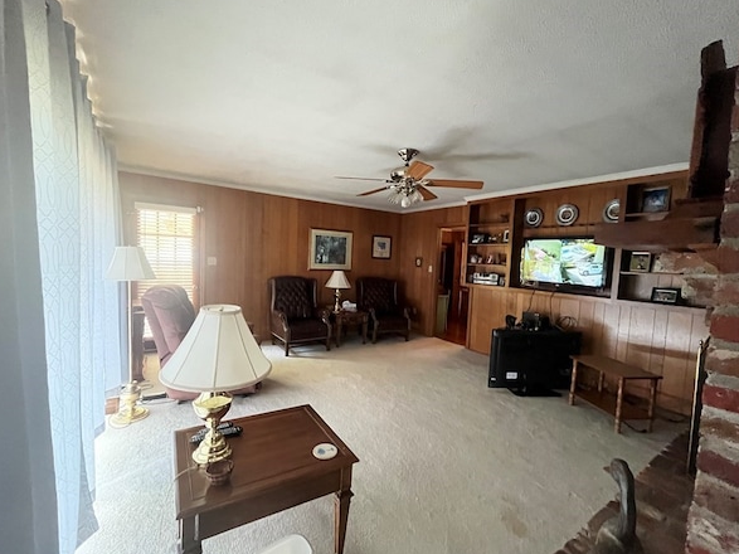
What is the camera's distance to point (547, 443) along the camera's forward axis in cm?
265

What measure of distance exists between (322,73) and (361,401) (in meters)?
2.80

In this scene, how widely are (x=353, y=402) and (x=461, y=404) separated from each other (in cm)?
110

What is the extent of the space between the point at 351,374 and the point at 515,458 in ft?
6.67

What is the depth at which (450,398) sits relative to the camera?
3428 millimetres

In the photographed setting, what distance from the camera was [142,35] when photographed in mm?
1571

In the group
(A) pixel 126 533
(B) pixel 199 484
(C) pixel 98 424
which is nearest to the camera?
(B) pixel 199 484

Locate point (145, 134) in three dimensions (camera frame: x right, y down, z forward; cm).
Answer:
(-203, -129, 291)

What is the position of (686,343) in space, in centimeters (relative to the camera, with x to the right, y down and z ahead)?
(315, 66, 325)

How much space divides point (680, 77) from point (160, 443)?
4.00 meters

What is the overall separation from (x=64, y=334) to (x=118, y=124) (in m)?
2.23

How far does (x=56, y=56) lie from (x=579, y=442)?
4.02m

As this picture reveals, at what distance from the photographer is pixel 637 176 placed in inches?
136

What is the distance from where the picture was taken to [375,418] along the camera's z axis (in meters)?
2.92

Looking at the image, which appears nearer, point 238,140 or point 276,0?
point 276,0

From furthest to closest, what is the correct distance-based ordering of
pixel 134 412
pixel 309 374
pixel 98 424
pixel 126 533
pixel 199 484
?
pixel 309 374
pixel 134 412
pixel 98 424
pixel 126 533
pixel 199 484

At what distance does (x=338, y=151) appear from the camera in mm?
3164

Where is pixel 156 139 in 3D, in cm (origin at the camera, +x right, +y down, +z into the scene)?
(-201, -130, 303)

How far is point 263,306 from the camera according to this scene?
5291mm

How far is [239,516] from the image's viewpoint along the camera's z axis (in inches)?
49.0

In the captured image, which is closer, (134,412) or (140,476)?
(140,476)

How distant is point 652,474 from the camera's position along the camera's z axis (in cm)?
182

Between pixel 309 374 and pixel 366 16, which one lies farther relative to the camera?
pixel 309 374
